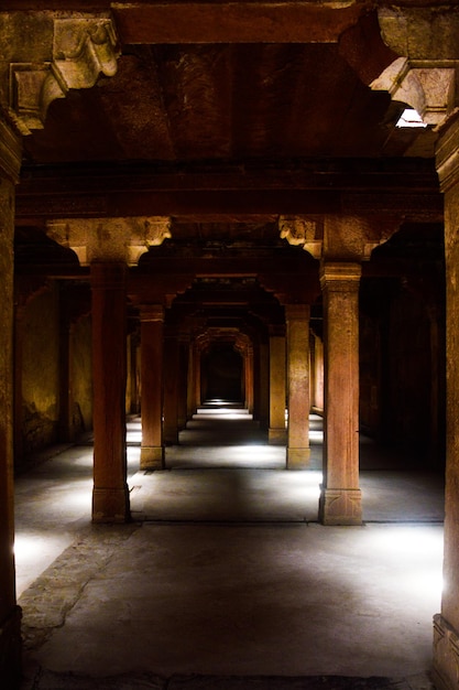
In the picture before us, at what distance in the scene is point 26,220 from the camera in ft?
23.8

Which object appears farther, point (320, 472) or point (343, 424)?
point (320, 472)

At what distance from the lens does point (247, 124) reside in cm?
553

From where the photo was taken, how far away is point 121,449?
24.5 ft

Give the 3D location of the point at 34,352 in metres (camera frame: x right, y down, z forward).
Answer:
(-4.56, 0.17, 14.10)

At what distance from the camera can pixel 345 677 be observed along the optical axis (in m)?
3.53

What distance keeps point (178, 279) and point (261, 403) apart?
25.2ft

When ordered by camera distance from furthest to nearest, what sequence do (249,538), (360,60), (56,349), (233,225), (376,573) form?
(56,349)
(233,225)
(249,538)
(376,573)
(360,60)

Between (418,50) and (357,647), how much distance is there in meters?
3.58

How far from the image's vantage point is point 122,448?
24.7ft

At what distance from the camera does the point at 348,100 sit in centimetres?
502

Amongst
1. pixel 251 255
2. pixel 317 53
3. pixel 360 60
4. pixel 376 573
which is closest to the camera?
pixel 360 60

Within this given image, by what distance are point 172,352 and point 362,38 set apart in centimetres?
1247

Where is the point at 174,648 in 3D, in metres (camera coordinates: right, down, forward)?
(-0.36, 1.98, 3.93)

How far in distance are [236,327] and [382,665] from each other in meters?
19.9

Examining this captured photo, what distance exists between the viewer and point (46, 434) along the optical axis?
49.1 feet

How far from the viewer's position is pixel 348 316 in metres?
7.23

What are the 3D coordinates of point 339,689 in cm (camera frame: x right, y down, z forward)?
(62, 193, 337)

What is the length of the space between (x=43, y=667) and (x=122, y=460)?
3888 millimetres

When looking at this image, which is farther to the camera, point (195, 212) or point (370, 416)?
point (370, 416)

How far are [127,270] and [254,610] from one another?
14.9 ft

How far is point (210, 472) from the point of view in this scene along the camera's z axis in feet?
37.0

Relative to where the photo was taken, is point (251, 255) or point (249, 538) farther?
point (251, 255)
